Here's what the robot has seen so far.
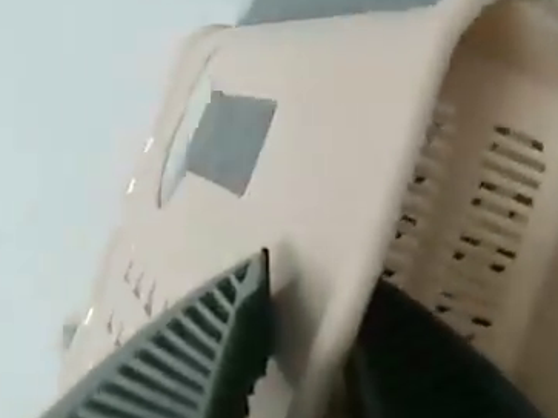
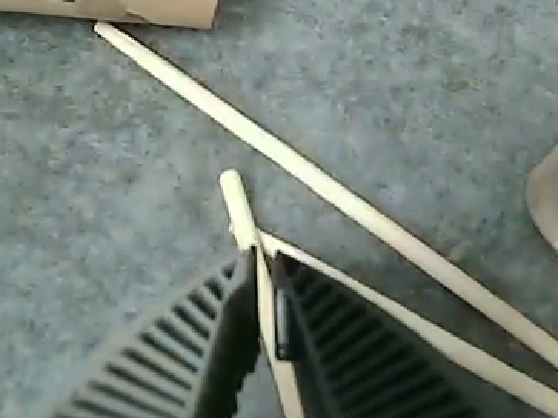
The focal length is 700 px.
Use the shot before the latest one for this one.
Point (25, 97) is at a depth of 411 mm.
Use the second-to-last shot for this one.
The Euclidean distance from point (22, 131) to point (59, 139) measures 20 mm.
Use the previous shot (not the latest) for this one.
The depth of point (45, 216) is 419 mm.
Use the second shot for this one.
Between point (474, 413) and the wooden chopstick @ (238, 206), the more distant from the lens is the wooden chopstick @ (238, 206).
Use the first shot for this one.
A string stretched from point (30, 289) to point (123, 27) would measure 163 mm.
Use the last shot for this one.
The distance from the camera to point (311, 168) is 156 mm.
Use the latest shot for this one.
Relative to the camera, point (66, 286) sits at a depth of 151 mm.
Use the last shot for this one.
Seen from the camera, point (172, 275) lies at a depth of 152 mm.
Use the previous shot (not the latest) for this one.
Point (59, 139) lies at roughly 417 mm from the camera.
